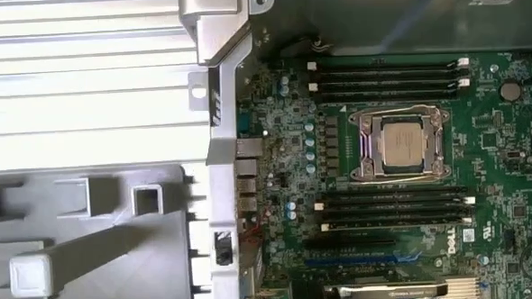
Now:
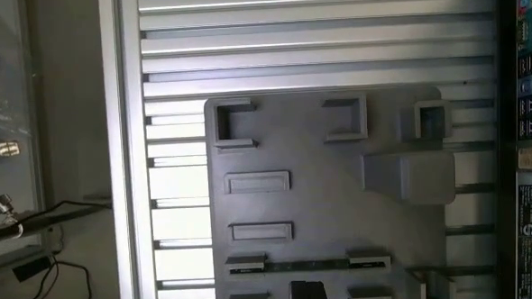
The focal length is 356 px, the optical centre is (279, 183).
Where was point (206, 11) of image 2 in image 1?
out of view
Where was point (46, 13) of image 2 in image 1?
out of view
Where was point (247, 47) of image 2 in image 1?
[20, 131]
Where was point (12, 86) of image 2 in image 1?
out of view
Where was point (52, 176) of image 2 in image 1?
out of view
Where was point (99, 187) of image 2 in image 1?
hidden
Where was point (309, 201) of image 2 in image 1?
hidden
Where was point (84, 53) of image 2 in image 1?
hidden
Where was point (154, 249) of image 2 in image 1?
out of view
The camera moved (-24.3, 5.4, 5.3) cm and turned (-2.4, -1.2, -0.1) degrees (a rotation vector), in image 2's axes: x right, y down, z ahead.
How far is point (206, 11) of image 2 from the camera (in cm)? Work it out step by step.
Match in image 1: out of view, so can't triangulate
Depth by eye ≈ 33.1 cm
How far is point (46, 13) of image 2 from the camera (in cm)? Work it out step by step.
Match in image 1: out of view, so can't triangulate
Depth by eye ≈ 115.7 cm
